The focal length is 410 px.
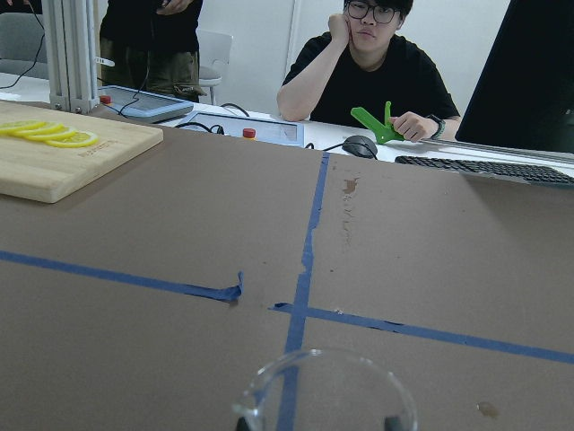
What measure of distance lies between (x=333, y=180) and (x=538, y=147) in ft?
1.361

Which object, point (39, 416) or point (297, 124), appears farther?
point (297, 124)

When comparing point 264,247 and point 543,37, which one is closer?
point 264,247

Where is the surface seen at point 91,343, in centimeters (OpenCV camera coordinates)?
(-11.2, 7.4, 23.8)

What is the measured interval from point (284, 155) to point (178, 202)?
0.742 feet

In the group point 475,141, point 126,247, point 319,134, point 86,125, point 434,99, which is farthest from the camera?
point 434,99

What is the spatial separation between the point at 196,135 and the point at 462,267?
0.432 m

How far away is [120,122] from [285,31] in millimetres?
2003

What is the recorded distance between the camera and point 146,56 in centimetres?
157.2

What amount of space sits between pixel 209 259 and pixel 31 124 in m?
0.317

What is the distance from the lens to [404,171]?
61.1cm

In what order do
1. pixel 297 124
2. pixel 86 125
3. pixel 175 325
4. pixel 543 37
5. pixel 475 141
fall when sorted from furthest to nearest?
pixel 297 124 → pixel 475 141 → pixel 543 37 → pixel 86 125 → pixel 175 325

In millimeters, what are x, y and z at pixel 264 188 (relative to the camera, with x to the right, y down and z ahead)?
(-28, -30, 484)

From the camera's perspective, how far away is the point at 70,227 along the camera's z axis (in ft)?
1.141

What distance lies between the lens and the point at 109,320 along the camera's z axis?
257 mm

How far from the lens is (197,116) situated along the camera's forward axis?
1.053 meters

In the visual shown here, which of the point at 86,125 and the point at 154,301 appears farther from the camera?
the point at 86,125

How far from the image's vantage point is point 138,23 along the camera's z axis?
4.994ft

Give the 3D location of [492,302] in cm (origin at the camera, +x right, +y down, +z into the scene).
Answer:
(16.3, 7.0, 33.0)

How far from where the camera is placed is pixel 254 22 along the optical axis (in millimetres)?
2352

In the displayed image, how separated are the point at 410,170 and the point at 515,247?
223 millimetres

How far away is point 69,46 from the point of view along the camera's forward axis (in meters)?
0.599

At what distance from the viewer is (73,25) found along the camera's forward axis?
0.588 metres
